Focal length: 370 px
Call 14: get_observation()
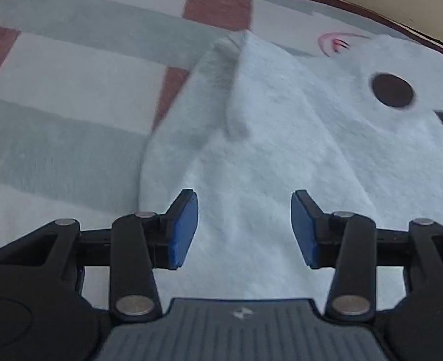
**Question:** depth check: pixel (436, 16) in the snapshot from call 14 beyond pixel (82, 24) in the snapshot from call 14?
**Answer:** Yes.

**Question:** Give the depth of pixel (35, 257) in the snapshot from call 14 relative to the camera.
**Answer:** The depth is 0.088 meters.

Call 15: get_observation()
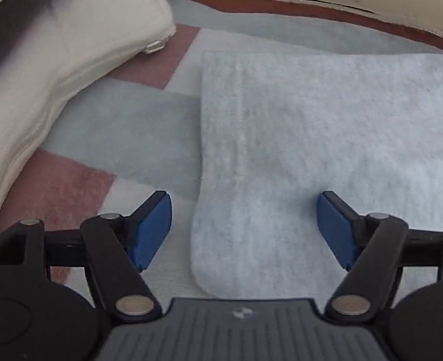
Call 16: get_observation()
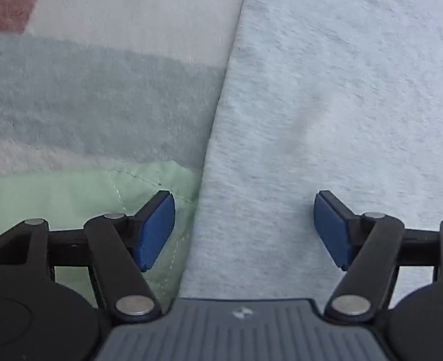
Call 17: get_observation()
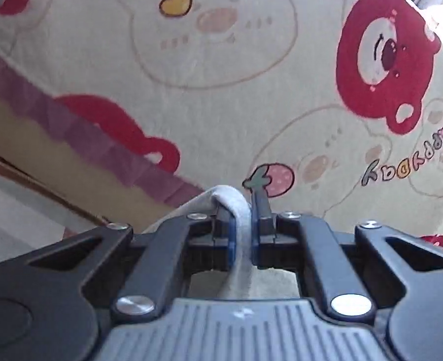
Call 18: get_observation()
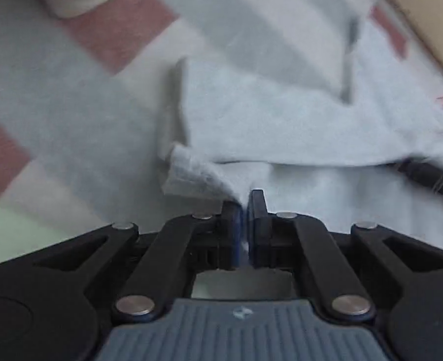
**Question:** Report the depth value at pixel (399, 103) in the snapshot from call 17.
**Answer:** 0.558 meters.

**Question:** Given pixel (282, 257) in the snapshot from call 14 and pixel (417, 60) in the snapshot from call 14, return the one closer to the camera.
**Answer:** Pixel (282, 257) in the snapshot from call 14 is closest.

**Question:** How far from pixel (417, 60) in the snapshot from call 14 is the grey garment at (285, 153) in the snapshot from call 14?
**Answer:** About 0.203 meters.

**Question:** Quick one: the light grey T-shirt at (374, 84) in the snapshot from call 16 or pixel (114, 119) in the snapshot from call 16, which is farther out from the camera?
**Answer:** Farther: the light grey T-shirt at (374, 84) in the snapshot from call 16

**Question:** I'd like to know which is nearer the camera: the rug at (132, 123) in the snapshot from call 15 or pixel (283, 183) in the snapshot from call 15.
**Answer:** Pixel (283, 183) in the snapshot from call 15 sits closer.

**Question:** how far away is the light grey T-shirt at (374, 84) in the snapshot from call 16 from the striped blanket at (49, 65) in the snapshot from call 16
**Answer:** Somewhere around 0.214 meters.

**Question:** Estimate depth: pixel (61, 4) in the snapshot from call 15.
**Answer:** Pixel (61, 4) in the snapshot from call 15 sits about 0.162 meters away.

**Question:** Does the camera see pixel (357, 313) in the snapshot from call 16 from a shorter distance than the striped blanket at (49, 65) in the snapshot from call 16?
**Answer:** Yes.

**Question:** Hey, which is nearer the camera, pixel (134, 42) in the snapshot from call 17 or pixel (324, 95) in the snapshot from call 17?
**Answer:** Pixel (134, 42) in the snapshot from call 17 is closer to the camera.

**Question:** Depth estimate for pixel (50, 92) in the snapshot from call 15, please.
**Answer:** I'd estimate 0.163 meters.

